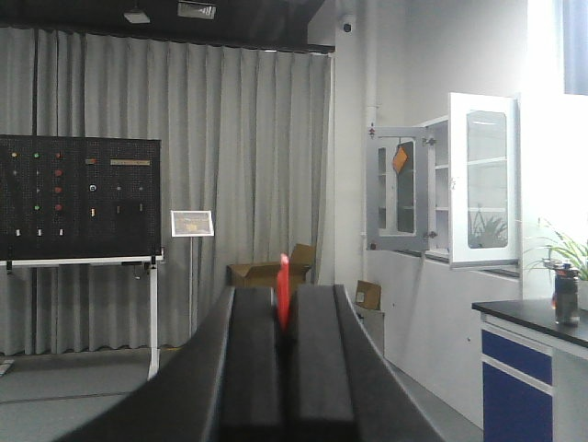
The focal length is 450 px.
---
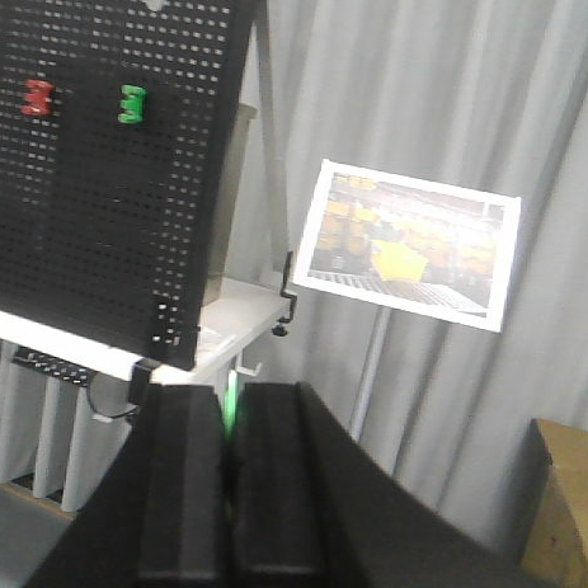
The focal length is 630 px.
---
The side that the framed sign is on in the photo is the right.
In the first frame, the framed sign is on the left.
